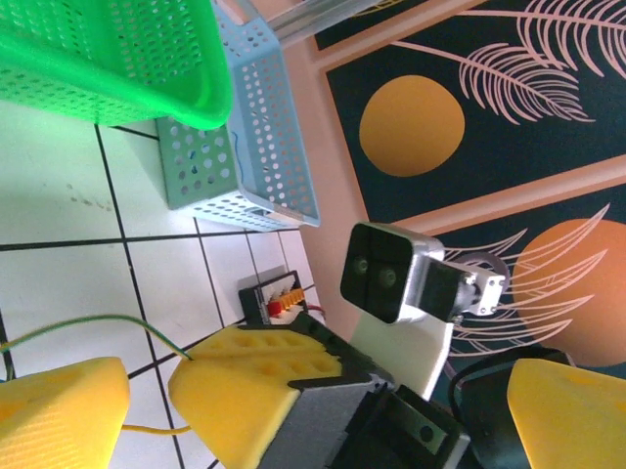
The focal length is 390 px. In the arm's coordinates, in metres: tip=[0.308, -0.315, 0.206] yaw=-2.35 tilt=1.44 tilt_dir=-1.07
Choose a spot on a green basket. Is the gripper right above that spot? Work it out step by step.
Green basket: pixel (129, 48)
Going straight down, the gripper lands: left of the image
Error right in the image ≈ -0.041 m, after correcting for the viewing angle (in raw pixels, the point is right of the landing spot)
Error up in the image ≈ 0.309 m
Image right, in the arm's axes = (cos(yaw), sin(yaw)) = (cos(-2.35), sin(-2.35)) = (-0.703, -0.711)
Image up, in the arm's axes = (-sin(yaw), cos(yaw)) = (0.711, -0.703)
Move = error right · image right + error up · image up = -0.041 · (-0.703, -0.711) + 0.309 · (0.711, -0.703) = (0.249, -0.188) m
New position = tip + move = (0.308, -0.315) + (0.249, -0.188) = (0.557, -0.503) m
Length of the move = √(0.249² + (-0.188)²) = 0.312 m
Lined up (within 0.02 m)? 0.312 ≥ 0.02, so no
